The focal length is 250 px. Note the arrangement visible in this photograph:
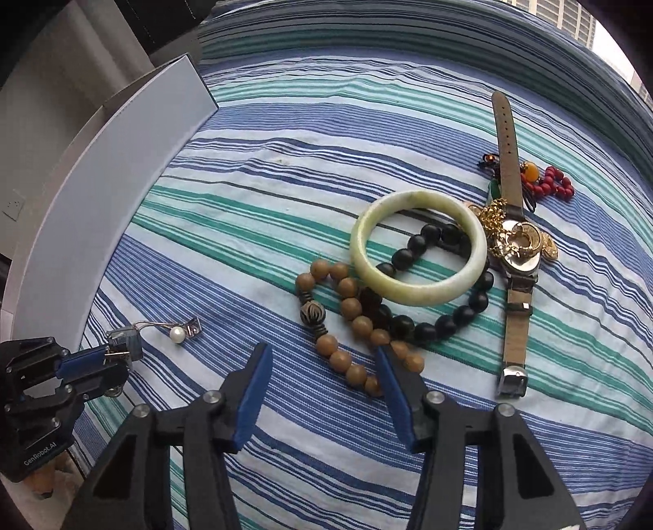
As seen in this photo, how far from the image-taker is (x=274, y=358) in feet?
0.442

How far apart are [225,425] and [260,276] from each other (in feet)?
0.330

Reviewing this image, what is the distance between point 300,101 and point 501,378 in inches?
11.63

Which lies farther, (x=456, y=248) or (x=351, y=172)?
(x=351, y=172)

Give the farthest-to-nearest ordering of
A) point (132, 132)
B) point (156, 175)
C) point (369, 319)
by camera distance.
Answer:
1. point (156, 175)
2. point (132, 132)
3. point (369, 319)

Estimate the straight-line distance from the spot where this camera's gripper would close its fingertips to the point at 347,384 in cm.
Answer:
2.2

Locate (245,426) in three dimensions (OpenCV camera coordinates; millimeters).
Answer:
(-26, 49, 71)

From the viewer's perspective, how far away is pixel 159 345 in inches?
5.95

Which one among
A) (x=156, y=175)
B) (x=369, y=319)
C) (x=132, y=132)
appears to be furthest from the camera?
(x=156, y=175)

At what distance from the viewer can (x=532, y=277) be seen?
0.372ft

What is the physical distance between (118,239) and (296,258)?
211 millimetres

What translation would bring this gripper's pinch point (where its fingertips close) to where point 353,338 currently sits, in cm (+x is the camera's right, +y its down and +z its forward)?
(1.5, -0.6, 0.2)

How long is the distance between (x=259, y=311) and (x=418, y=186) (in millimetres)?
133

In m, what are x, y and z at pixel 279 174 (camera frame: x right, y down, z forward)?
(-0.034, -0.082, 0.178)

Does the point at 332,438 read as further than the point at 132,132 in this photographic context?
No

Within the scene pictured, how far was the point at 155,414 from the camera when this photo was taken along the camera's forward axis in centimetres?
6.1

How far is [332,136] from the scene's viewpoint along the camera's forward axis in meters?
0.185

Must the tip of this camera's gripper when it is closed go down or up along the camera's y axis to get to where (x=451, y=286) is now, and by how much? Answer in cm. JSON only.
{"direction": "up", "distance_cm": 3.4}

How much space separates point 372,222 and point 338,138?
9.3 cm

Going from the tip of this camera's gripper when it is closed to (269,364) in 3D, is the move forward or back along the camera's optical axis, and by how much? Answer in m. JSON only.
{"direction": "back", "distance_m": 0.019}

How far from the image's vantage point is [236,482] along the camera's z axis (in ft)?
0.367

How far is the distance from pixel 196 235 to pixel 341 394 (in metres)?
0.154

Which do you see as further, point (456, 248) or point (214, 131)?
point (214, 131)

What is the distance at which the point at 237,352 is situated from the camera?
0.140 meters

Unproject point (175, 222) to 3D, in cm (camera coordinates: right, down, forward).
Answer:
(-12.8, -5.1, 18.6)

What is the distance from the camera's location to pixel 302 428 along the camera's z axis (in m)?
0.119

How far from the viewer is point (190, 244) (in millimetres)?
174
